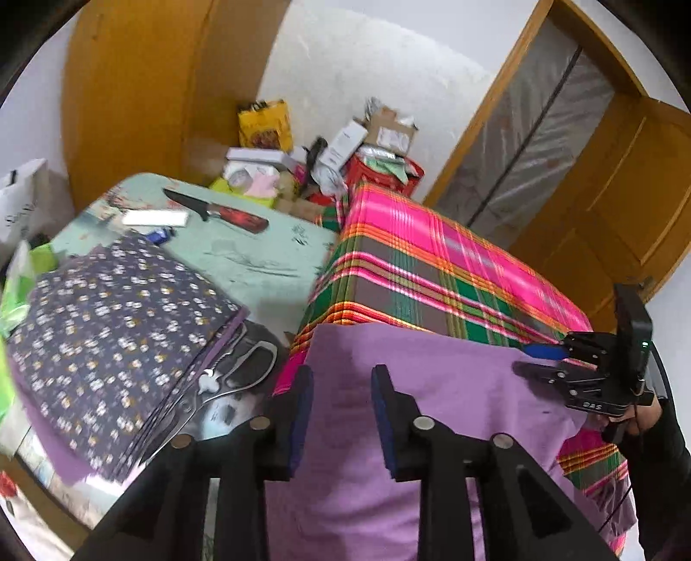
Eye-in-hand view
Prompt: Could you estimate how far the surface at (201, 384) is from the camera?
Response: about 25.6 centimeters

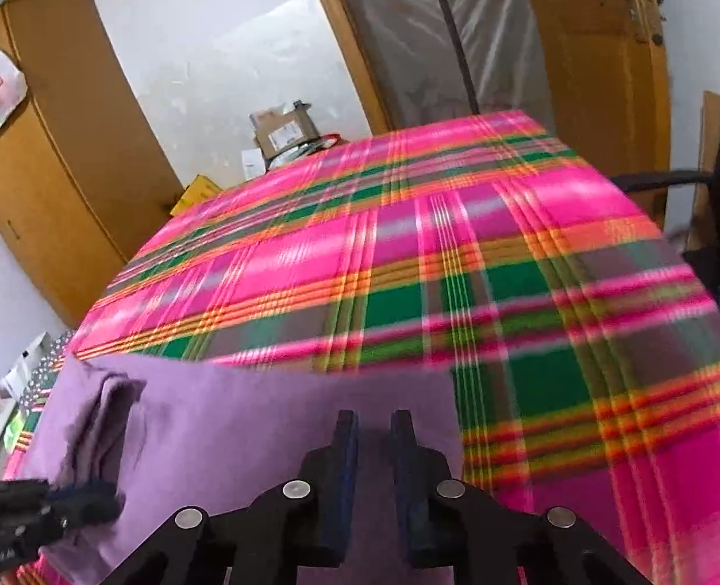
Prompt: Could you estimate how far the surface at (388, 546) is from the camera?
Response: about 9.2 centimeters

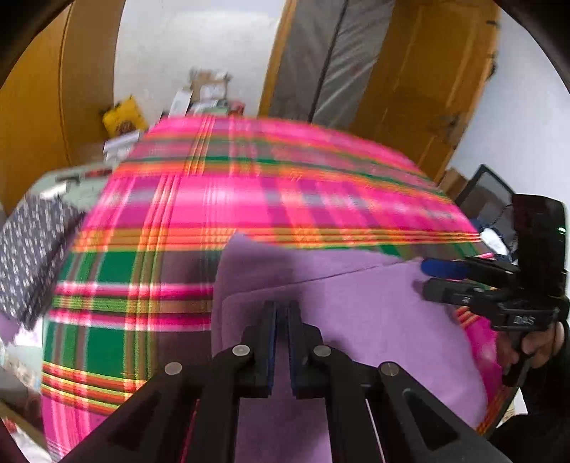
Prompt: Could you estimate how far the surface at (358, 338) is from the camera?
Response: about 12.9 centimeters

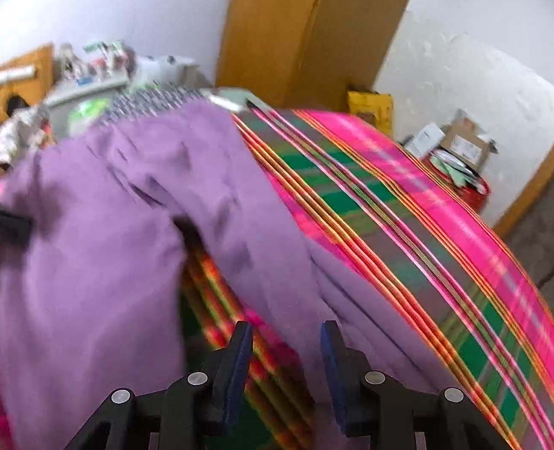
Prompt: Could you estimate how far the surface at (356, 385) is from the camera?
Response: about 6.9 centimeters

